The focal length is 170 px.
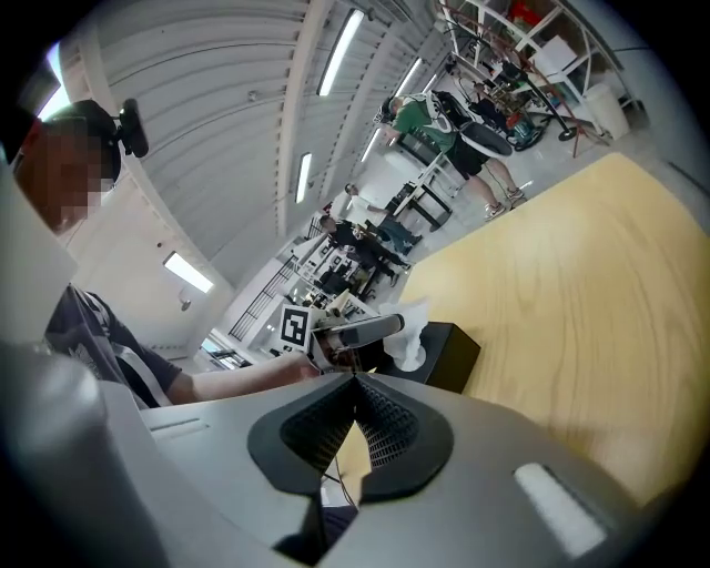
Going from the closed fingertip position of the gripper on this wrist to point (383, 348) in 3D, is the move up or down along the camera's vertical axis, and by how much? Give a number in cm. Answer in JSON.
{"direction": "down", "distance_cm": 4.8}

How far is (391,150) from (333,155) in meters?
1.88

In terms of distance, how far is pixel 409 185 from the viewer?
2.44 meters

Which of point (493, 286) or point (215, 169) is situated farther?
point (215, 169)

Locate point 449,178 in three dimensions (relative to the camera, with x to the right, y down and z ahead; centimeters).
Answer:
(185.7, -214.3, 271.7)

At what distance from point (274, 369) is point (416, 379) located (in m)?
0.22

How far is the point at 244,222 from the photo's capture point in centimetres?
260.3

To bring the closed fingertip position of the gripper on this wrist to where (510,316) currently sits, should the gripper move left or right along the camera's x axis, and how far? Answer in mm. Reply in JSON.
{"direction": "right", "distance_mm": 222}

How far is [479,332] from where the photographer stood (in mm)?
217

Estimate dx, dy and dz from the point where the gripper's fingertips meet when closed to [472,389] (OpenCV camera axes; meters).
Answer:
(0.158, 0.081, 0.066)

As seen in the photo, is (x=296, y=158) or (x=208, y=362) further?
(x=208, y=362)

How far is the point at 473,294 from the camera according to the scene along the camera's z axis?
272 millimetres

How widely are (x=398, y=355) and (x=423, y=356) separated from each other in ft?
0.13

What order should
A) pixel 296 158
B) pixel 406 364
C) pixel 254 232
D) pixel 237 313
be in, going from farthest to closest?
pixel 237 313 > pixel 254 232 > pixel 296 158 > pixel 406 364

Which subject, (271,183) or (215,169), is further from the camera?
(271,183)

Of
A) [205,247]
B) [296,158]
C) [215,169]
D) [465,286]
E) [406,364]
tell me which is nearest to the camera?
[406,364]

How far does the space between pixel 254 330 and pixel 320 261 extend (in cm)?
354.1

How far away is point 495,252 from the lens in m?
0.27

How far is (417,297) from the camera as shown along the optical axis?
1.447 feet

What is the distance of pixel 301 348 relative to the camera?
0.23m

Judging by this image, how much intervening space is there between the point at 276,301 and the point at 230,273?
2.21m

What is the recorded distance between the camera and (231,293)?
342.6 centimetres

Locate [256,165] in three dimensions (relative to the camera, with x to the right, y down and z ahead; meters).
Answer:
(-1.451, -1.784, 1.952)

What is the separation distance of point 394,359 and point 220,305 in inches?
171.60

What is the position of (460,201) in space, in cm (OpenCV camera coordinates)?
(183.7, -149.1, 246.6)

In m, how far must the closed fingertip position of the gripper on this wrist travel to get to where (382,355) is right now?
0.18

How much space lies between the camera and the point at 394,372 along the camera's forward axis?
0.23 metres
